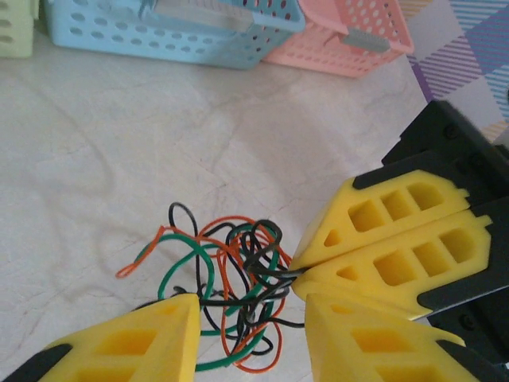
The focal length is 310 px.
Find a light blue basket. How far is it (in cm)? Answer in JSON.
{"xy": [101, 25], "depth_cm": 22.8}
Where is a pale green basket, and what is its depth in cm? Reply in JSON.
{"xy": [18, 13], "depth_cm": 18.7}
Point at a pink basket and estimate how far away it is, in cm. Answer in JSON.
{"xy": [351, 37], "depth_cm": 32.8}
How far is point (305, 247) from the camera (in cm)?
10.4
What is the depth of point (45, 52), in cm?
23.7
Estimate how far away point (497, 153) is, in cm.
12.0
